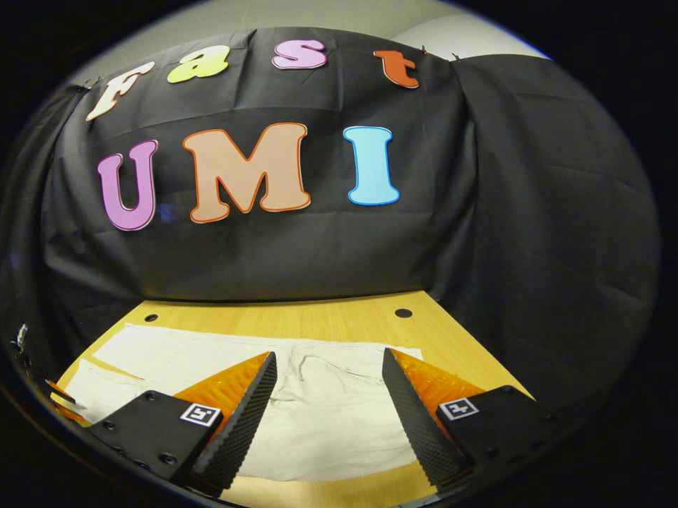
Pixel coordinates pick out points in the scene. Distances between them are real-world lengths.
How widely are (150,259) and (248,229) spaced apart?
0.398m

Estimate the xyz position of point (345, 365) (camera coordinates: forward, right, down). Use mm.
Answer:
(438, 17, 271)

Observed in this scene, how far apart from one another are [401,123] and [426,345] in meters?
0.791

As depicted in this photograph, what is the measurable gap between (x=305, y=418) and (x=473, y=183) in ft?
3.222

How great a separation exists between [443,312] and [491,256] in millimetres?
352

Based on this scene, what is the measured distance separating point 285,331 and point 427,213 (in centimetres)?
61.5

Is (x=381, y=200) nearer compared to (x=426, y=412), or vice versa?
(x=426, y=412)

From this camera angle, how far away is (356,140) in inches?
25.12

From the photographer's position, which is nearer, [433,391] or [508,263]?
[433,391]

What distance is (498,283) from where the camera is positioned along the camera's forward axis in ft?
2.328

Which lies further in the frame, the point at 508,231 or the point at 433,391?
the point at 508,231

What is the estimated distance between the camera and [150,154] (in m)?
0.463

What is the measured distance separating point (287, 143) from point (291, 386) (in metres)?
0.711

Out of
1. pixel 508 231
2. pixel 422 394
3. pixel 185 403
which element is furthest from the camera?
pixel 508 231

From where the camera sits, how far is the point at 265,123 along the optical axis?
563 millimetres

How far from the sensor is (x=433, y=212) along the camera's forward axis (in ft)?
2.402

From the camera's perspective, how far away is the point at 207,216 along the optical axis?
593 mm

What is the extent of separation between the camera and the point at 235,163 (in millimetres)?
571

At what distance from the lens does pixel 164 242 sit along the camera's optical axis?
58.2cm

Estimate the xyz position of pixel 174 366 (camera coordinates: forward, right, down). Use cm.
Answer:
(36.5, -38.2, 29.9)

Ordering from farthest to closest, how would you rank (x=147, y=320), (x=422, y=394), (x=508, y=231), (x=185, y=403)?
(x=508, y=231), (x=147, y=320), (x=422, y=394), (x=185, y=403)

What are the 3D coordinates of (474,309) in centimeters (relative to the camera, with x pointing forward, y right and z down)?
(81.1, 57.8, 25.8)

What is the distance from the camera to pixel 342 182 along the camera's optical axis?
0.662 m
